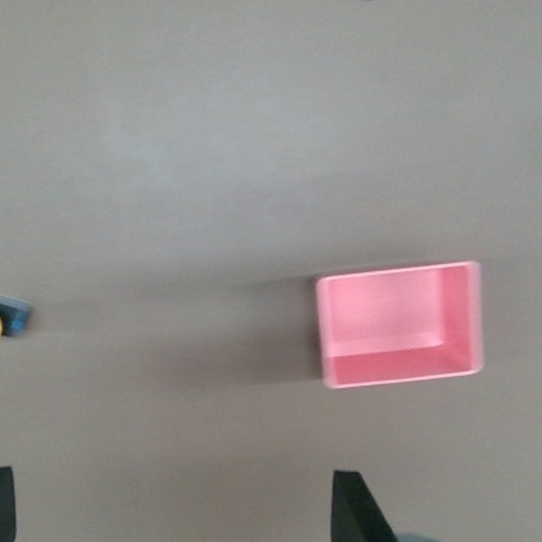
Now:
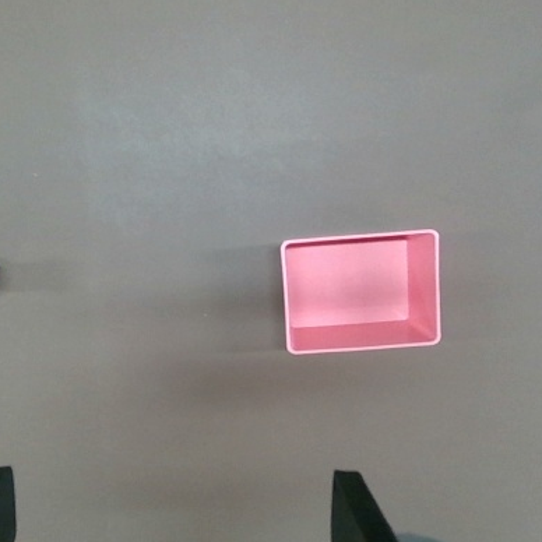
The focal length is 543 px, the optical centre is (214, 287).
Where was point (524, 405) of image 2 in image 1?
out of view
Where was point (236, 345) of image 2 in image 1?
[272, 377]
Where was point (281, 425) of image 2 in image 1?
[318, 453]
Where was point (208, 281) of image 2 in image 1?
[242, 315]
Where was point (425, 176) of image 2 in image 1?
[455, 204]
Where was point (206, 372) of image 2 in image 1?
[242, 404]
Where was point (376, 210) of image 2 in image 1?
[408, 239]
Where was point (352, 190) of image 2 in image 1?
[384, 220]
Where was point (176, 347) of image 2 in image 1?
[212, 380]
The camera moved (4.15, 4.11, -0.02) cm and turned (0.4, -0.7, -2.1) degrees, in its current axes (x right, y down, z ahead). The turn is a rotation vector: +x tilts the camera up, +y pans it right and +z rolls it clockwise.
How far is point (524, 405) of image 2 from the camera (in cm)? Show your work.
Match in image 1: out of view, so can't triangulate
Depth by eye ≈ 58.1 cm
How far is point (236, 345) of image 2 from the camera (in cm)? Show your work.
Match in image 1: (272, 377)
Lens distortion: small
With the camera's turn undone = (272, 377) rotated by (-0.4, 0.7, 2.1) degrees = (275, 383)
Disparity in x = 275 − 236 = 39 px
Pixels from centre = 275 − 214 = 61 px
Depth = (focal length × move right − pixels from centre × move ahead) ÷ disparity = (543 × 4.15 − 61 × (-0.02)) ÷ 39 = (2253.45 − (-1.22)) ÷ 39 = 2254.67 ÷ 39 = 57.8 cm
